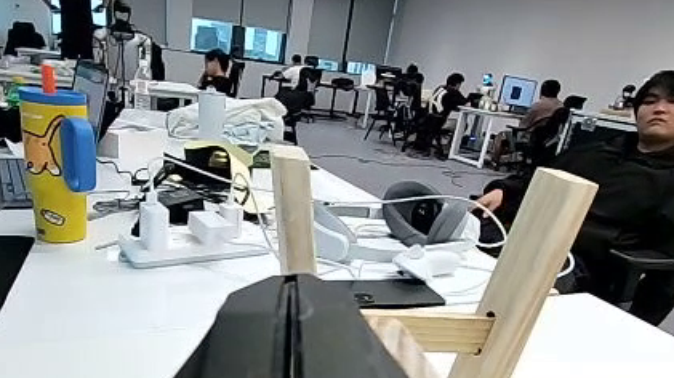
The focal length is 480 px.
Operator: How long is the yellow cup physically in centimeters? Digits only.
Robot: 20.4
